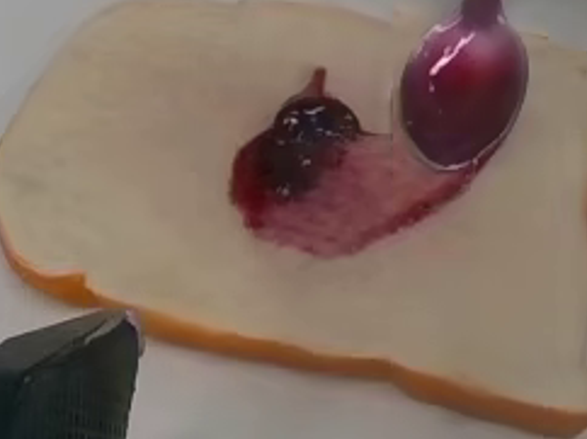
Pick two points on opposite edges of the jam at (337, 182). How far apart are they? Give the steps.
Physical span ≈ 4.1 cm
Endpoints: (260, 134), (408, 226)
Apparent span = √((408 − 260)² + (226 − 134)²) = 174 px
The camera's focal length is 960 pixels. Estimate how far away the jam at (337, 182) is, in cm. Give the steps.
Distance from the camera = focal length × physical span ÷ apparent span = 960 × 4.1 ÷ 174 = 22.6 cm
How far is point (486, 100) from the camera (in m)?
0.210
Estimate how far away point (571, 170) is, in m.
0.229
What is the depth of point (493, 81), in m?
0.209
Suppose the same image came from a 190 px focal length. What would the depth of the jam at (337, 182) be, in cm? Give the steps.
Distance from the camera = focal length × physical span ÷ apparent span = 190 × 4.1 ÷ 174 = 4.5 cm
